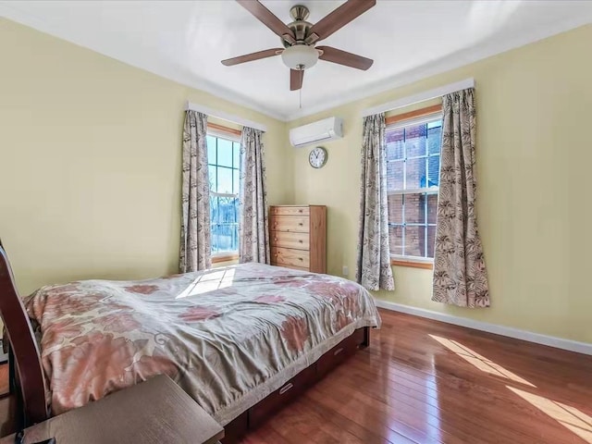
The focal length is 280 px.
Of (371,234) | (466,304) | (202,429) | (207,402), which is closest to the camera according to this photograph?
(202,429)

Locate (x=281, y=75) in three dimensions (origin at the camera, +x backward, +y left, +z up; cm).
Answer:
(-313, 16, 162)

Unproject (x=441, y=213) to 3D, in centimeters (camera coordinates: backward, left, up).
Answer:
(-289, -148, 9)

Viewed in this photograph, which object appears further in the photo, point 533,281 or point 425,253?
point 425,253

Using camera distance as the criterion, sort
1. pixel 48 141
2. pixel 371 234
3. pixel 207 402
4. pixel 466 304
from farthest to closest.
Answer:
pixel 371 234, pixel 466 304, pixel 48 141, pixel 207 402

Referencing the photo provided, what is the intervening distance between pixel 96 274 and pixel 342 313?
7.18ft

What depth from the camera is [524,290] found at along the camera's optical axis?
2.57m

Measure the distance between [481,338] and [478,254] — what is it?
0.76 meters

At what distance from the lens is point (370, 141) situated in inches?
136

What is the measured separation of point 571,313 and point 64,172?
14.4 feet

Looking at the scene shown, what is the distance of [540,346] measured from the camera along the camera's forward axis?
2.44 meters

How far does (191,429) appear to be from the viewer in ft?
2.35

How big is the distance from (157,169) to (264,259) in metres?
1.72

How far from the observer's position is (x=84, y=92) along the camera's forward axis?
2482 mm

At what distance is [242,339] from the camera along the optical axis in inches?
56.5

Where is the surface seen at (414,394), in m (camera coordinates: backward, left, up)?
(-1.79, -0.75, -1.09)

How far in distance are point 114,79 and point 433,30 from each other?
2885 millimetres

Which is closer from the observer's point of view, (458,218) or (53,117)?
(53,117)

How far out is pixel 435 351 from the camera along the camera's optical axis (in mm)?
2373

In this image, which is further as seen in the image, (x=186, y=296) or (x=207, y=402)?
(x=186, y=296)

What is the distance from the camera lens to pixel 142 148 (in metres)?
2.86

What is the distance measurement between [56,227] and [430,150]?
11.9 ft

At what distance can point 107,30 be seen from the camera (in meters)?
2.38
